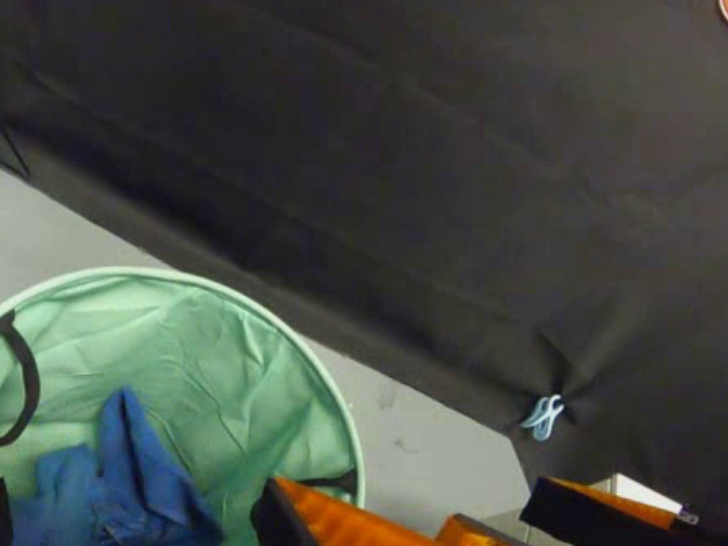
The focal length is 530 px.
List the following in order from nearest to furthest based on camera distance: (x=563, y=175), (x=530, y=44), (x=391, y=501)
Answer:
(x=530, y=44), (x=563, y=175), (x=391, y=501)

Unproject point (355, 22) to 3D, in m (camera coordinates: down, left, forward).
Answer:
(-0.343, -0.017, 0.586)

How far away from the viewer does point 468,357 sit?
107.4 centimetres

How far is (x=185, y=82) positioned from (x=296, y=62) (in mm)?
167

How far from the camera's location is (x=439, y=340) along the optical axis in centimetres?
104.0

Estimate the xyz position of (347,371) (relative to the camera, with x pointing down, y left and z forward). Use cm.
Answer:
(24.5, 2.8, 115.1)

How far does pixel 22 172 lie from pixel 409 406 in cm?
102.0

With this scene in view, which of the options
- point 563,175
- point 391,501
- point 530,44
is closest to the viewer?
point 530,44

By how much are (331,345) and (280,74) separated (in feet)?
2.12

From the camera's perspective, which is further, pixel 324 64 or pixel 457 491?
pixel 457 491

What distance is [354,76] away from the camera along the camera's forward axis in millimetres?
643

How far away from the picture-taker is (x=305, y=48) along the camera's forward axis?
616mm

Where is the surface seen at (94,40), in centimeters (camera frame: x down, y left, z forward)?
(-39.0, 35.5, 60.9)

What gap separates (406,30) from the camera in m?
0.59

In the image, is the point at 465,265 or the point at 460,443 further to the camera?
the point at 460,443

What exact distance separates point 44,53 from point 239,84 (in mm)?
318

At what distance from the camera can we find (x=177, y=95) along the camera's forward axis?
2.221 feet

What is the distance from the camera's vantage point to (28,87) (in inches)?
26.41

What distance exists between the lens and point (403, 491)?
108.4 cm

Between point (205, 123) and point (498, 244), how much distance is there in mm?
505

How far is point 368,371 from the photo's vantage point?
1.18m

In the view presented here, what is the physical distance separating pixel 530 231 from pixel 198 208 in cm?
55.3

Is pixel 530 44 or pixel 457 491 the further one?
pixel 457 491
